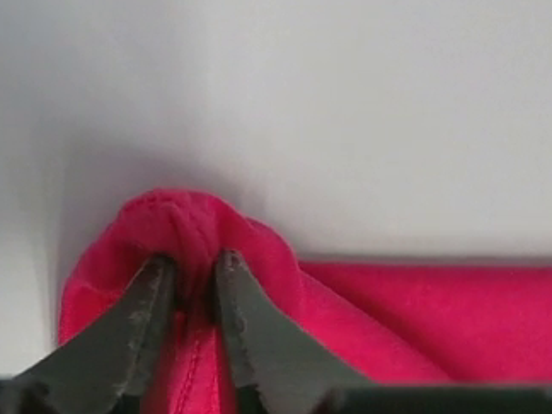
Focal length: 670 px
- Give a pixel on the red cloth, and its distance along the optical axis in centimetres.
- (x=535, y=317), 22 cm
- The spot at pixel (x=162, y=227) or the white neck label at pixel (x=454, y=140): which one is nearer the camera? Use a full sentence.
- I don't see the white neck label anywhere in the frame.
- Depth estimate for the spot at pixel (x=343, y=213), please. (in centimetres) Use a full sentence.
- The distance from the camera to the spot at pixel (x=343, y=213) is 18 cm.
